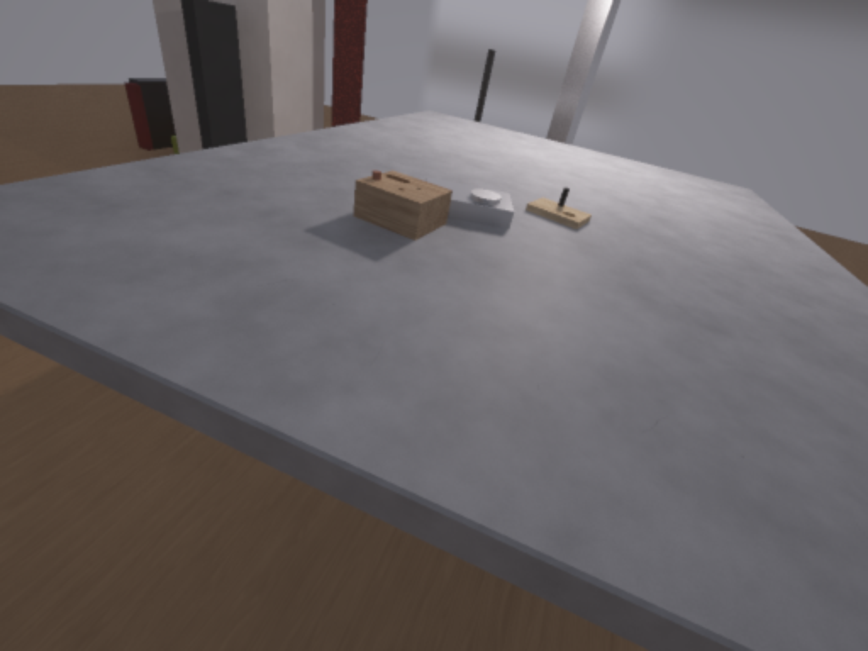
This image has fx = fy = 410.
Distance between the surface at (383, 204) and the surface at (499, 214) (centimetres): 13.7 centimeters
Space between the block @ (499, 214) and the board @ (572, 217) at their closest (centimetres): 3.0 centimeters
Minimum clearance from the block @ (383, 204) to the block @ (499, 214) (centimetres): 0.6 centimeters
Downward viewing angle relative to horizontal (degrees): 34 degrees
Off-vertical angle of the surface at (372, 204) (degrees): 0 degrees
